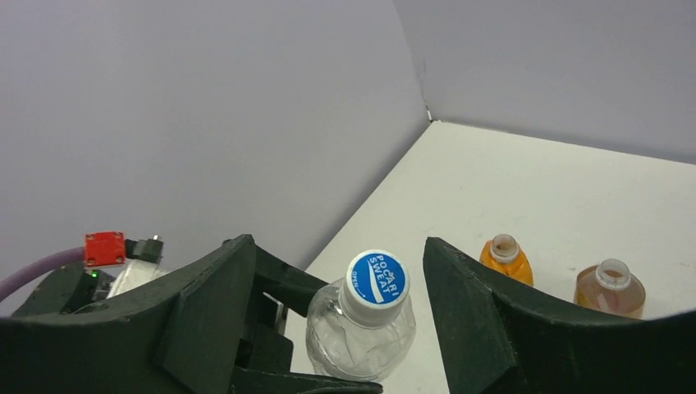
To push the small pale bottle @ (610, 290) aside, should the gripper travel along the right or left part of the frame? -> right
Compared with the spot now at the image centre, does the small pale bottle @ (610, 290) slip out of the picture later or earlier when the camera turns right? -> later
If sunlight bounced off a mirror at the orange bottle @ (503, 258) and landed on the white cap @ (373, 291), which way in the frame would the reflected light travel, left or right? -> left
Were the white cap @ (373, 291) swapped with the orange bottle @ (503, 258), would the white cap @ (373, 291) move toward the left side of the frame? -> no
